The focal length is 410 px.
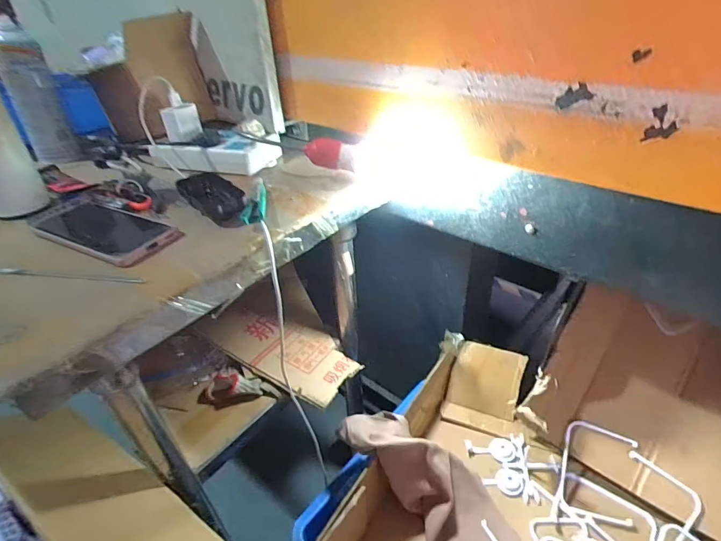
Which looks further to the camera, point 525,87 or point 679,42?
point 525,87

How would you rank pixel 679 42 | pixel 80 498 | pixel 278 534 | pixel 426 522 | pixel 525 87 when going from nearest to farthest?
pixel 679 42 → pixel 525 87 → pixel 80 498 → pixel 426 522 → pixel 278 534

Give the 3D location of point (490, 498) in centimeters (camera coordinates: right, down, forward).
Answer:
(21.0, 36.6, 66.6)

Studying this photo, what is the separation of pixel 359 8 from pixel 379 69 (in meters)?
0.067

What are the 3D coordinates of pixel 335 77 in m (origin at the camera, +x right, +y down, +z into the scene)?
(-0.033, -0.253, 0.544)

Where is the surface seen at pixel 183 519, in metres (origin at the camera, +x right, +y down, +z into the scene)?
(-0.196, 0.276, 0.458)

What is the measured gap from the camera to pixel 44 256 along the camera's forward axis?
0.418m

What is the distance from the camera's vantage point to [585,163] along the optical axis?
388 mm

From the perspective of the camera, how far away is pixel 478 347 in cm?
80.6

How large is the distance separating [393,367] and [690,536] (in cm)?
54.7

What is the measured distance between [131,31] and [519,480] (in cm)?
90.3

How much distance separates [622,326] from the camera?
2.551 ft

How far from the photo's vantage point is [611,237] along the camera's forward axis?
1.495ft

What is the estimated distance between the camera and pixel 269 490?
3.202ft

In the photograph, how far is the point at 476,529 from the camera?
63.5 centimetres

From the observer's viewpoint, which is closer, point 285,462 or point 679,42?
point 679,42

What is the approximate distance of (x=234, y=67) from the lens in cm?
62.6

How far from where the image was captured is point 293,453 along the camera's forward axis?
3.308 ft

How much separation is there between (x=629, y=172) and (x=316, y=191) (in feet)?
1.140

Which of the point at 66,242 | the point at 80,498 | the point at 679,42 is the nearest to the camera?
the point at 679,42

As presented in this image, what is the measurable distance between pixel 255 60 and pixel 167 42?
14.5 centimetres

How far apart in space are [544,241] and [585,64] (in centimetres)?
21.5

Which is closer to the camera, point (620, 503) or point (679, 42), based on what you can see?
point (679, 42)
